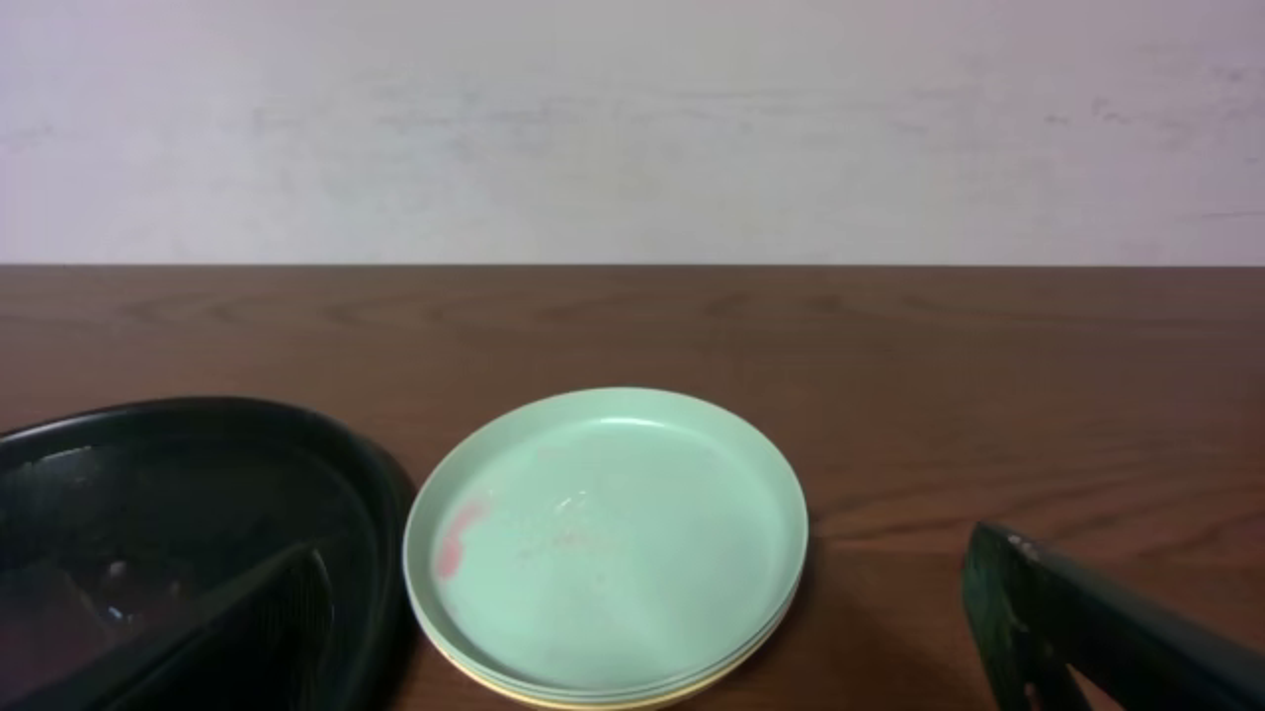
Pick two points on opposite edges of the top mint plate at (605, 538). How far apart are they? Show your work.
True size ~ 18.6 cm
Edges: (404, 549), (807, 549)
Size in pixels = 807 - 404 = 403 px
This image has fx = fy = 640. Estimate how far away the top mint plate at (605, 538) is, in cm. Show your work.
Depth = focal length * true size / size in pixels = 640 * 18.6 / 403 = 29.5 cm
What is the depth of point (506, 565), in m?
0.307
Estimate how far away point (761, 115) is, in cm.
54.7
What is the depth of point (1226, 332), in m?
0.478
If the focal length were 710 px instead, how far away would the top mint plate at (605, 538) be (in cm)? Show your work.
Depth = focal length * true size / size in pixels = 710 * 18.6 / 403 = 32.8 cm
